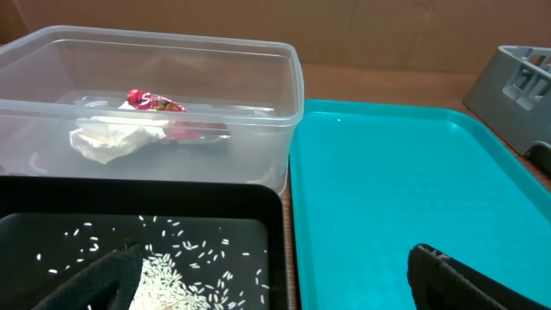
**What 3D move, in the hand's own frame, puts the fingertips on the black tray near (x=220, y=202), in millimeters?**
Left: 52 mm, then down: 83 mm, then forward: 146 mm.

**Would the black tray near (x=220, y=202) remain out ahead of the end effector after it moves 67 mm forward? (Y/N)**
Y.

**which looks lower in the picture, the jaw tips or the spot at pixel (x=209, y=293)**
The spot at pixel (x=209, y=293).

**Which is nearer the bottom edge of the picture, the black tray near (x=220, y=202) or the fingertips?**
The fingertips.

